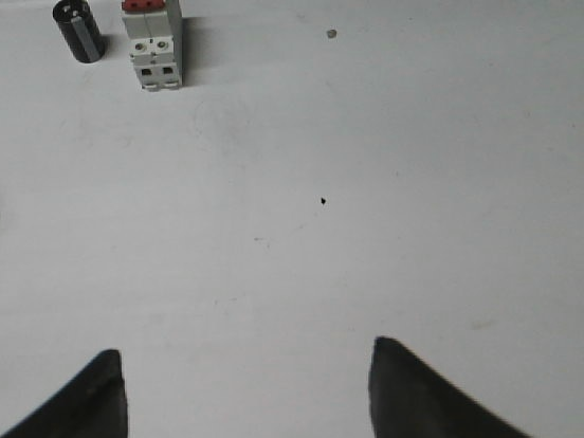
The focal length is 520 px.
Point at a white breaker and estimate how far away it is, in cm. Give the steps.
Position in the image: (152, 21)
Edges: (131, 45), (181, 45)
Span in pixels = 181 - 131 = 50 px
Actual span: about 4.1 cm
Depth = focal length * actual span / span in pixels = 520 * 4.1 / 50 = 42.6 cm
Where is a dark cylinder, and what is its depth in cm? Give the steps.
Position in the image: (77, 25)
Edges: (65, 37), (94, 22)
Span in pixels = sqrt((94 - 65)^2 + (37 - 22)^2) = 33 px
Actual span: about 2.8 cm
Depth = focal length * actual span / span in pixels = 520 * 2.8 / 33 = 44.1 cm
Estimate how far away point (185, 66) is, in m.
0.46
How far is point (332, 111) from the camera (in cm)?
42.7
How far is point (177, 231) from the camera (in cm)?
39.3
